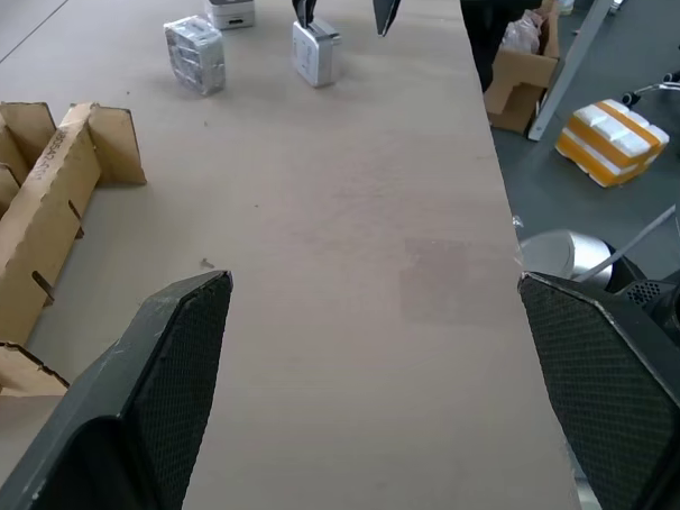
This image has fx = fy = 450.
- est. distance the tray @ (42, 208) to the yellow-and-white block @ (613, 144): 159.3 cm.
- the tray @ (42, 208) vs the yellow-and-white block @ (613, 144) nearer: The tray.
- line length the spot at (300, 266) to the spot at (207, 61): 17.6 cm.
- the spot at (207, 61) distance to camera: 30.9 cm.
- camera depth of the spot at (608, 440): 7.1 cm.
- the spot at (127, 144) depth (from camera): 24.4 cm.
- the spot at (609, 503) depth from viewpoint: 7.1 cm.
